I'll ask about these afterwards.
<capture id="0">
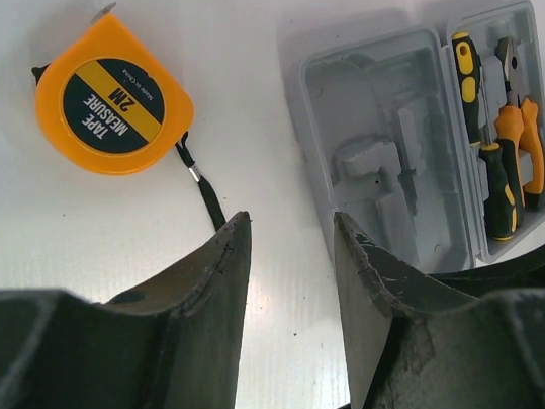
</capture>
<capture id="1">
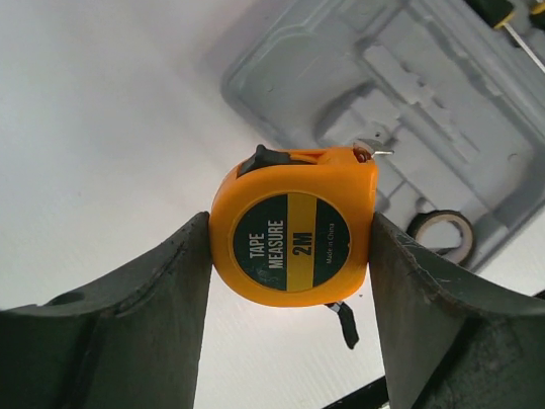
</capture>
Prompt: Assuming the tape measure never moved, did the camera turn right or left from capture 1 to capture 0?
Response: Right.

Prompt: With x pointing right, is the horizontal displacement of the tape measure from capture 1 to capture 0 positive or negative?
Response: Negative.

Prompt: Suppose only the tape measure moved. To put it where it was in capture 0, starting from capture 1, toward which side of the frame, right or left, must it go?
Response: Left.

